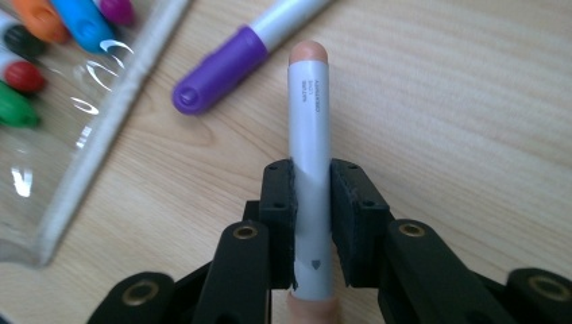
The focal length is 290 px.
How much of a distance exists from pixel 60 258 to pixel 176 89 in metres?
0.096

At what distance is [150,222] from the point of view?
13.3 centimetres

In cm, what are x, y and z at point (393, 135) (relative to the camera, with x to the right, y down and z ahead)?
(4.7, -1.2, 12.6)

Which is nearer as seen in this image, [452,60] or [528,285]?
[528,285]

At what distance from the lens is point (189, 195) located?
0.133 meters

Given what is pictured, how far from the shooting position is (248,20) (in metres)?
0.144

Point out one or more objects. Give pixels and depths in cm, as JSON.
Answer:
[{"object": "purple-capped marker", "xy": [225, 66], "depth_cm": 12.8}, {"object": "peach cap", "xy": [308, 53], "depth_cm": 9.7}]

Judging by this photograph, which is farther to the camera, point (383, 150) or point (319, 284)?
point (383, 150)

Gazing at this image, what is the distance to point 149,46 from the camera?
0.462ft

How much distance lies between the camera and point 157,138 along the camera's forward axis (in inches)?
5.49

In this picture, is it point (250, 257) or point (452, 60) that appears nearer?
point (250, 257)

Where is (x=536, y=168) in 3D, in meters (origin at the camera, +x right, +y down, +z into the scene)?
(0.102, 0.002, 0.117)

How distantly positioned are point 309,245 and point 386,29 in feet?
0.344

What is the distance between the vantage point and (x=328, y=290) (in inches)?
3.64

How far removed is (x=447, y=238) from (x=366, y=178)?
0.190ft

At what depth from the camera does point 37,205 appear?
14.1 cm

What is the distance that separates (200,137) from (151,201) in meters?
0.037

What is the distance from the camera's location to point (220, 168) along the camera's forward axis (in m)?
0.133
